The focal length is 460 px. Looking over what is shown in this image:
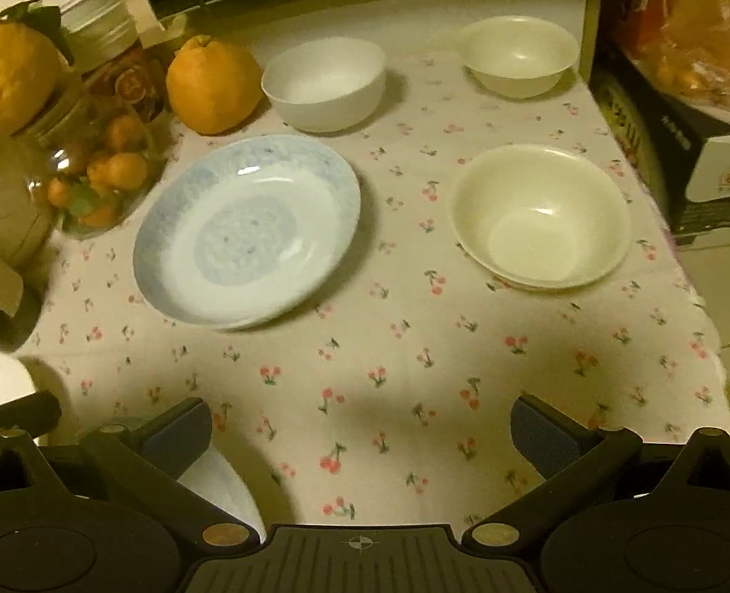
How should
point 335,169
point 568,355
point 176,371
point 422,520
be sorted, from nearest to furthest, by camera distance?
point 422,520 < point 568,355 < point 176,371 < point 335,169

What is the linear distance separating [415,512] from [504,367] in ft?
0.312

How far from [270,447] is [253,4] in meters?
0.414

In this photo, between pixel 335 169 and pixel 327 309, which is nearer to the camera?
pixel 327 309

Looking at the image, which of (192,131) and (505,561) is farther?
(192,131)

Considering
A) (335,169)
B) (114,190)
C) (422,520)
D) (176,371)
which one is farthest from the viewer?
(114,190)

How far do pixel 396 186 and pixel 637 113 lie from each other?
1.505ft

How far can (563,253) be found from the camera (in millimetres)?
281

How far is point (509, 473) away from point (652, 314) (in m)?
0.133

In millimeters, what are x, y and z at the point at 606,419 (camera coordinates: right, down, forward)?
(134, 68, 225)

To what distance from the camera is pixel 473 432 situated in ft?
0.778

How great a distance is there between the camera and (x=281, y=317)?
0.295 m

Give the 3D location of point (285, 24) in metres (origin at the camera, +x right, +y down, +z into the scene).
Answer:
(-0.081, -0.278, 0.410)

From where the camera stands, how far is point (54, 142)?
309 mm

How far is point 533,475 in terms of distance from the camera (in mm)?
219

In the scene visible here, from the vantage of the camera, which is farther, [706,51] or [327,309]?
[706,51]

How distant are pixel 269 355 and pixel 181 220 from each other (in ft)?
0.483

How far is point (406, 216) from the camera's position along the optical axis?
12.60 inches

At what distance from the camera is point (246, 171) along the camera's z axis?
0.361 m

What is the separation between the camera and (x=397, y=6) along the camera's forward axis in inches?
15.68

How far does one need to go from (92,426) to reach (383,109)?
0.349 metres

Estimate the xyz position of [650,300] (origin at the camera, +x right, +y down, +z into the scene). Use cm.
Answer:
(17.9, 0.3, 25.1)

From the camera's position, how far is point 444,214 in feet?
1.038
